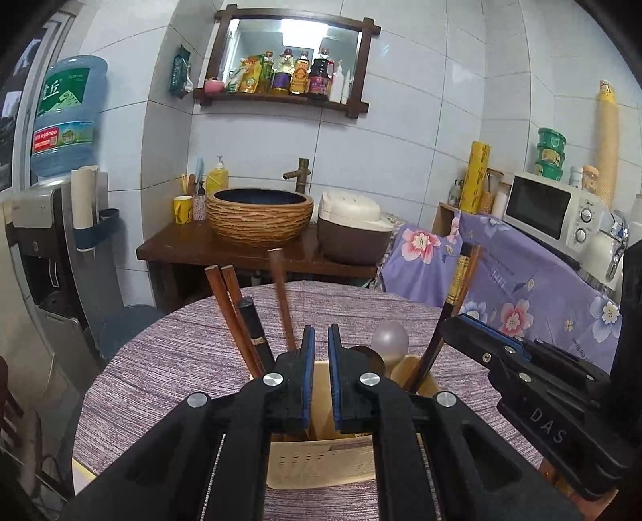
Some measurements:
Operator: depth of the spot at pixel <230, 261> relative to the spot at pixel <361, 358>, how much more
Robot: Approx. 604 millimetres
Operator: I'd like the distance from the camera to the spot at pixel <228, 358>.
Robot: Approx. 347 millimetres
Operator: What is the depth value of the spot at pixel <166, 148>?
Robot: Approx. 719 millimetres
